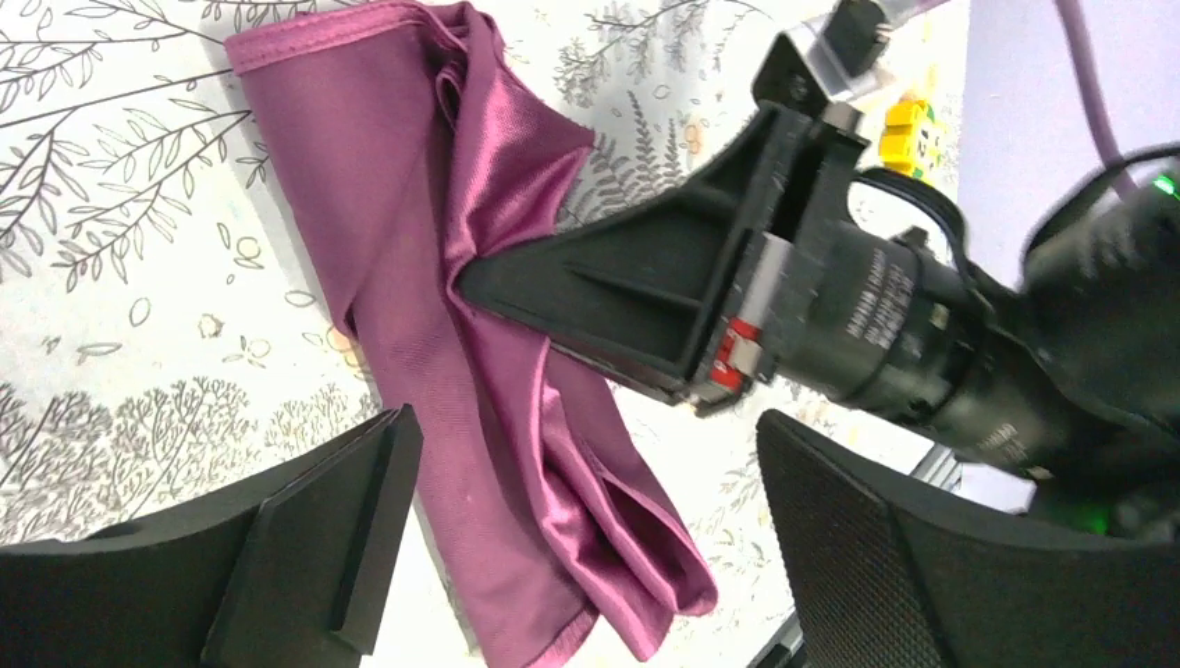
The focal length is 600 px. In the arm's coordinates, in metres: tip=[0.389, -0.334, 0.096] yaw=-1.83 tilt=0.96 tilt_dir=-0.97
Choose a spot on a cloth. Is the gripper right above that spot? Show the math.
Cloth: pixel (427, 159)
Where the gripper would land: (438, 364)
Error right in the image ≈ -0.002 m
Error up in the image ≈ 0.066 m
Image right, in the arm's axes = (cos(yaw), sin(yaw)) = (cos(-1.83), sin(-1.83)) = (-0.256, -0.967)
Image up, in the arm's axes = (-sin(yaw), cos(yaw)) = (0.967, -0.256)
Move = error right × image right + error up × image up = -0.002 × (-0.256, -0.967) + 0.066 × (0.967, -0.256) = (0.064, -0.015) m
New position = tip + move = (0.389, -0.334) + (0.064, -0.015) = (0.453, -0.349) m
Length of the move = √(0.064² + (-0.015)²) = 0.066 m
Lined up (within 0.02 m)? 0.066 ≥ 0.02, so no
